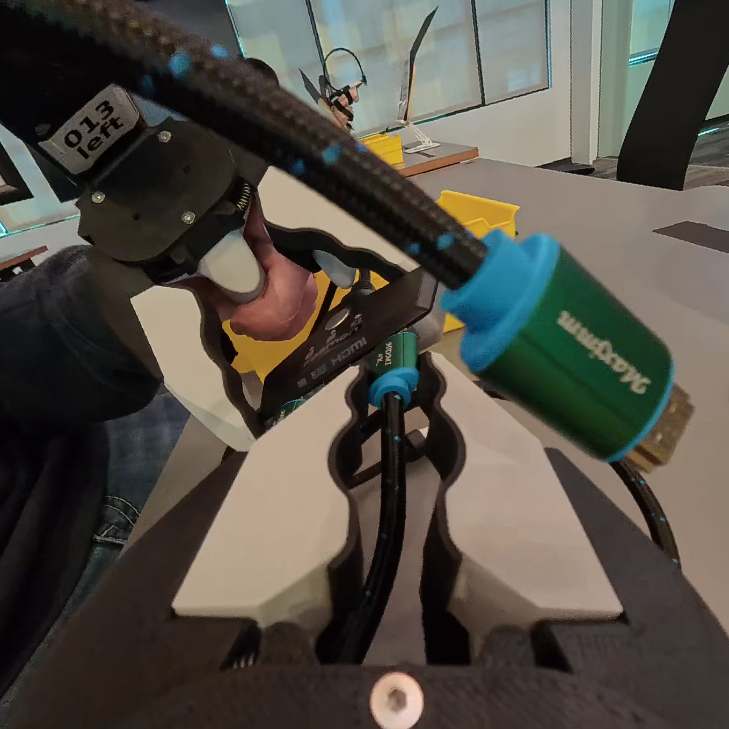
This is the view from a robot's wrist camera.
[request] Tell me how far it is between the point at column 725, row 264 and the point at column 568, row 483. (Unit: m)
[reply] ~0.484 m
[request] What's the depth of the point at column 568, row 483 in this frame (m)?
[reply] 0.081 m from the camera.
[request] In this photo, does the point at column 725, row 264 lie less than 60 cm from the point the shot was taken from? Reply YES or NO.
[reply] YES
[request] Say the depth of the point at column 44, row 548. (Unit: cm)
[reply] Looks like 29.3 cm.
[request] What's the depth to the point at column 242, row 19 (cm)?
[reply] Depth: 442.1 cm.
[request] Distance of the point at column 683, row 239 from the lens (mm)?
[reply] Close to 502 mm.
